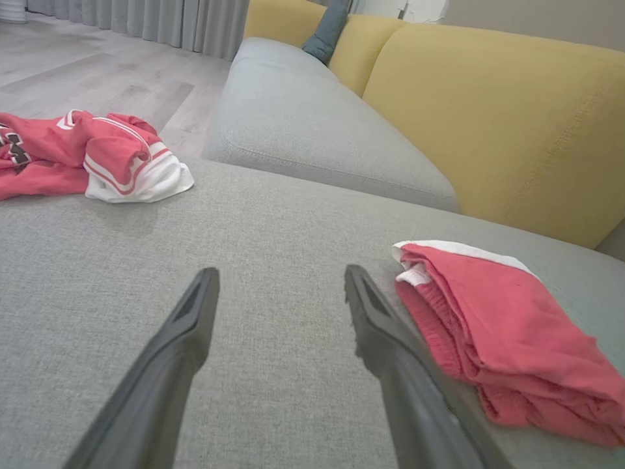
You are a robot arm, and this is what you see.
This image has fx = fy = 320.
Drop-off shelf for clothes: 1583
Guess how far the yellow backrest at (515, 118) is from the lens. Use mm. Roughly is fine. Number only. 708
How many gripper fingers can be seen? Two gripper fingers can be seen.
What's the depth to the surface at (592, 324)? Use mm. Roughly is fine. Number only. 344
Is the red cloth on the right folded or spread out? It is folded.
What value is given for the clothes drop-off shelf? The value given is 1583.
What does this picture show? A gripper is over a grey sofa seat with red and white clothing on it, and there are yellow cushions along the back.
